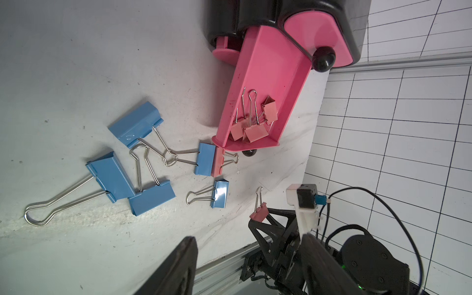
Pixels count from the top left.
Q: Which way does the black knob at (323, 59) slide in the picture if it's pulled toward the boxy blue clip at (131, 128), left or right?
A: left
Q: Imagine showing someone this image flipped left-to-right; which object would they see farther right, the black knob or the boxy blue clip?
A: the boxy blue clip
